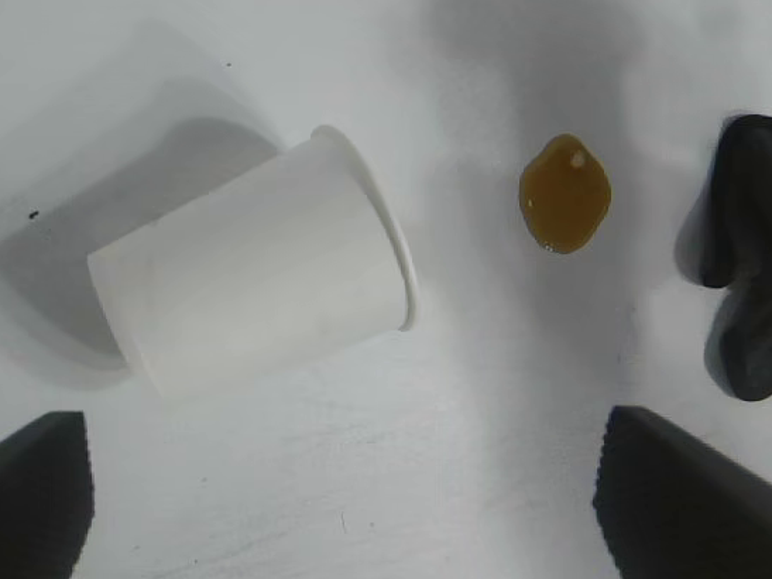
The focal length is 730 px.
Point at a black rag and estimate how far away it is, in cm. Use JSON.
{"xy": [754, 294], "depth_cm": 33.1}
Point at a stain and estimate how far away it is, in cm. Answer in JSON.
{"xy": [566, 194], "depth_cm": 29.4}
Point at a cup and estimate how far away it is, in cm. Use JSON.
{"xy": [253, 261], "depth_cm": 18.8}
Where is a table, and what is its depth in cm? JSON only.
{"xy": [359, 506], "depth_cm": 27.2}
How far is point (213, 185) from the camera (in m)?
0.238
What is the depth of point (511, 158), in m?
0.285
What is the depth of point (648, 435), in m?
0.107
